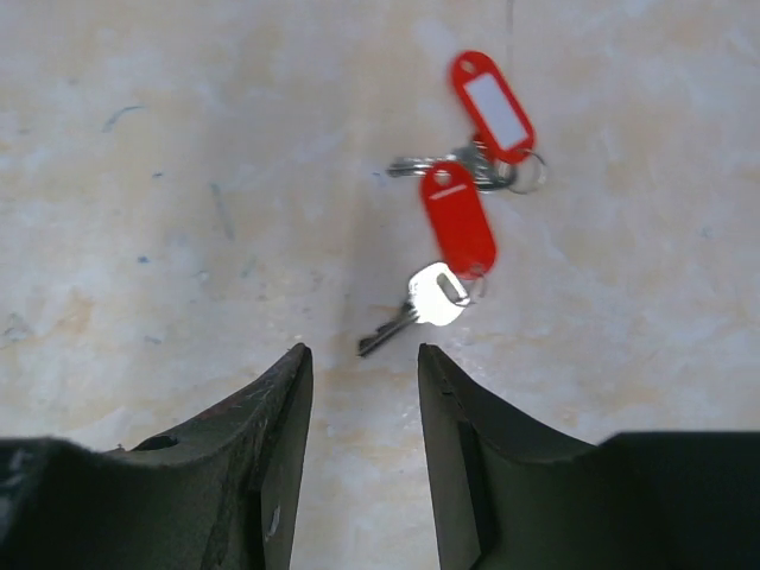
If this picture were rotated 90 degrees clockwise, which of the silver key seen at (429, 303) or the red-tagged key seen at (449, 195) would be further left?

The silver key

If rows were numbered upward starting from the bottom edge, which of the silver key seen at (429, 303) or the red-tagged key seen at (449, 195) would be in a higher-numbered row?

The red-tagged key

